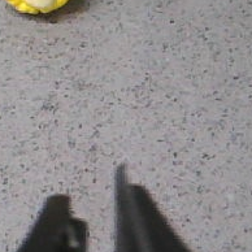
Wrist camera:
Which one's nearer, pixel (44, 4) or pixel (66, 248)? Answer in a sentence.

It's pixel (66, 248).

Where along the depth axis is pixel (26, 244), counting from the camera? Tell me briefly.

Approximately 0.095 m.

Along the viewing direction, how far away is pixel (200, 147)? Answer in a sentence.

It's roughly 0.334 m from the lens.

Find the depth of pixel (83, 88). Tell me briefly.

Roughly 0.352 m.

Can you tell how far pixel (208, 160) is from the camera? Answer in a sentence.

The camera is 0.330 m from pixel (208, 160).

